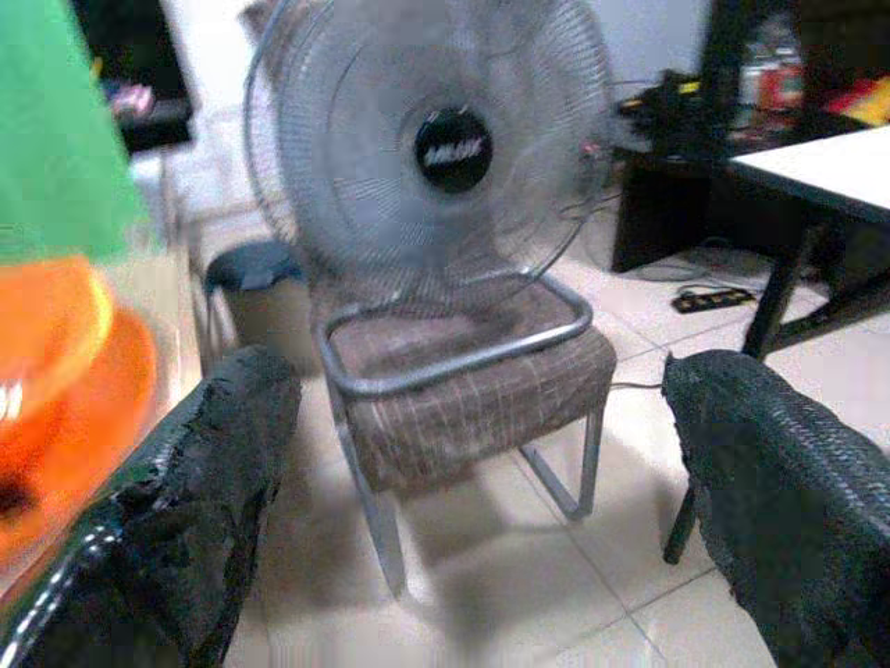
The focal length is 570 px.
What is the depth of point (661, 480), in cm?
104.3
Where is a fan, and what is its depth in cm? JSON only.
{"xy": [427, 139], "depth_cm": 61.5}
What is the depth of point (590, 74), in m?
0.643
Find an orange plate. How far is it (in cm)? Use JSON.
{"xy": [100, 416], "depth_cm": 27.8}
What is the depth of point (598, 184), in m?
0.718
